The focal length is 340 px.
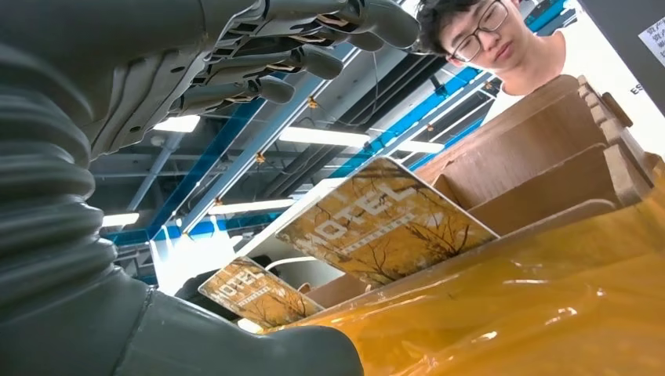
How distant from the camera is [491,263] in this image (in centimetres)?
9.4

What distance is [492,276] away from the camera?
9.4 centimetres

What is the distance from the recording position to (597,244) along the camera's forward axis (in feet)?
0.253

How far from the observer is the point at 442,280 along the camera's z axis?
0.340 ft

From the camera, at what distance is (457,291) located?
10.0 centimetres

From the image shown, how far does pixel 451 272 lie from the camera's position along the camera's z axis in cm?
10.2

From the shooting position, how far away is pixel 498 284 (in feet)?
0.304

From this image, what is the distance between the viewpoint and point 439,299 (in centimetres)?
10.3

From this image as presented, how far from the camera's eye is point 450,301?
10.1cm
